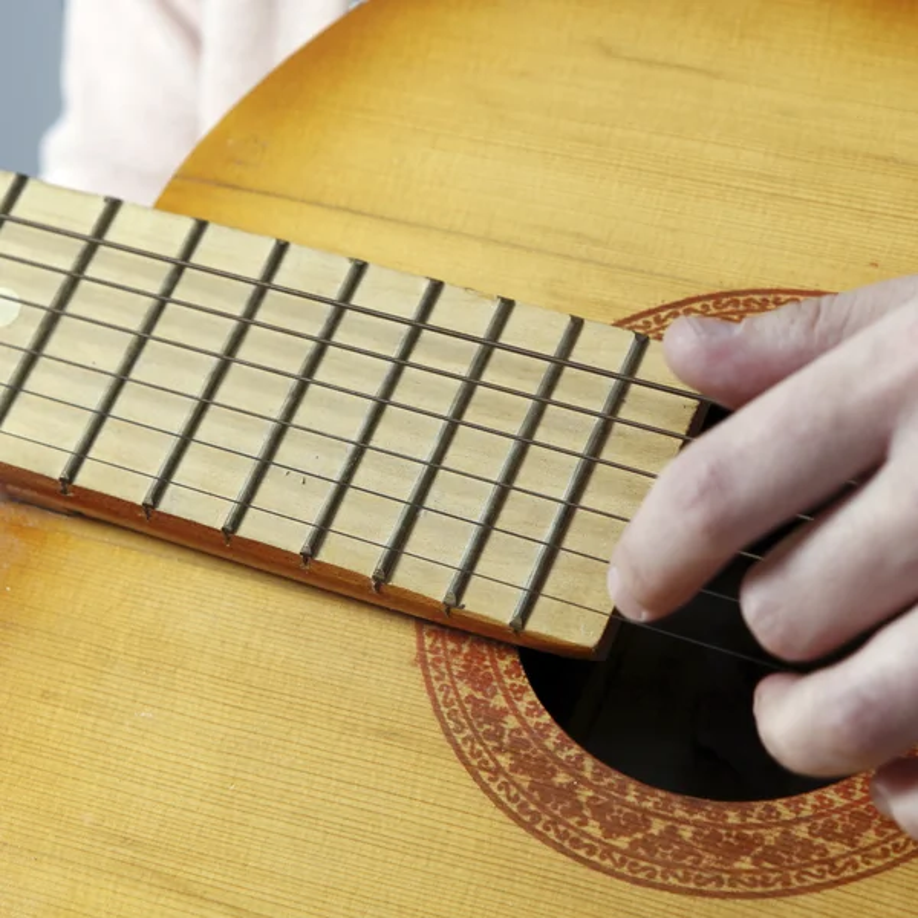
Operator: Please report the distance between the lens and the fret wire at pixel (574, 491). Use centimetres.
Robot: The depth is 32.9 centimetres.
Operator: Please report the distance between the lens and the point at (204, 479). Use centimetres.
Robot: The depth is 34.0 centimetres.
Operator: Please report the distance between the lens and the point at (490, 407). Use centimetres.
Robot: The depth is 33.8 centimetres.
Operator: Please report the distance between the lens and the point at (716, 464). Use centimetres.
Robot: The depth is 26.8 centimetres.
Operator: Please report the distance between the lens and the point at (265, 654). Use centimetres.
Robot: The depth is 33.3 centimetres.
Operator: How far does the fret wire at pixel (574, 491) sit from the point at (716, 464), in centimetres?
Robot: Approximately 6.4 centimetres.
